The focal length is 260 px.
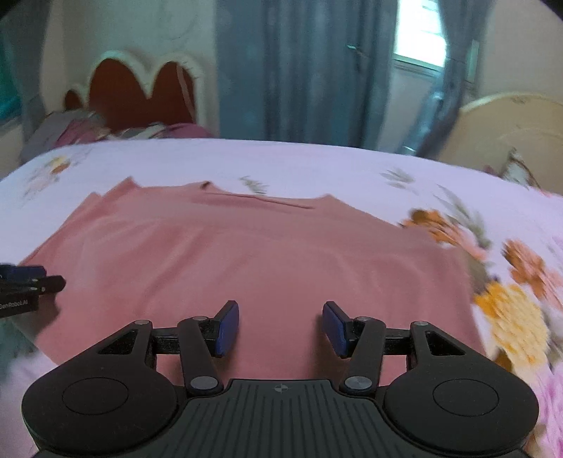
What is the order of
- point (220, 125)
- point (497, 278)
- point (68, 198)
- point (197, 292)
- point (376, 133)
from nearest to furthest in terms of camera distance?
point (197, 292) → point (497, 278) → point (68, 198) → point (376, 133) → point (220, 125)

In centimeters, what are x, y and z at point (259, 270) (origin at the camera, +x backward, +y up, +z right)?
(-23.4, -2.4, -2.0)

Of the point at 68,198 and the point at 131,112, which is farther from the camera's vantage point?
the point at 131,112

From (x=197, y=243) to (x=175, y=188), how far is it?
13.5 cm

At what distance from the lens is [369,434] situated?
40 mm

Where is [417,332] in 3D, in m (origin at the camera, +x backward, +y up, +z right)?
(-0.080, -0.031, 0.048)

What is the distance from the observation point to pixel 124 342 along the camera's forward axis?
2.92 inches

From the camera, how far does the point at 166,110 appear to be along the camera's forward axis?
1.309 m

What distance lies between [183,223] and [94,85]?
1.899m

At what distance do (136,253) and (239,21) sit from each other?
4.102 feet

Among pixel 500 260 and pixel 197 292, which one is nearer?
pixel 197 292

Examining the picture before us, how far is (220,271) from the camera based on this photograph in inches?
9.07

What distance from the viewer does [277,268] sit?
0.236 metres

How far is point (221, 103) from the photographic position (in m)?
1.217

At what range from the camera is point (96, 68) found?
117.0 cm

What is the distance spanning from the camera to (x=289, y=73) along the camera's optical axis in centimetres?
104.6

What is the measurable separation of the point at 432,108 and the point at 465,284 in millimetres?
1113

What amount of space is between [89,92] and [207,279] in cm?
203.9

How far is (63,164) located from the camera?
46.7cm

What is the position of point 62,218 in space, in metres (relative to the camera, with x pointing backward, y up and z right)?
(-0.305, 0.040, -0.344)

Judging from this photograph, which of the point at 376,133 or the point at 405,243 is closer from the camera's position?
the point at 405,243

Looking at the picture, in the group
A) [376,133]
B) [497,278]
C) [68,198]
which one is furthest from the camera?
[376,133]
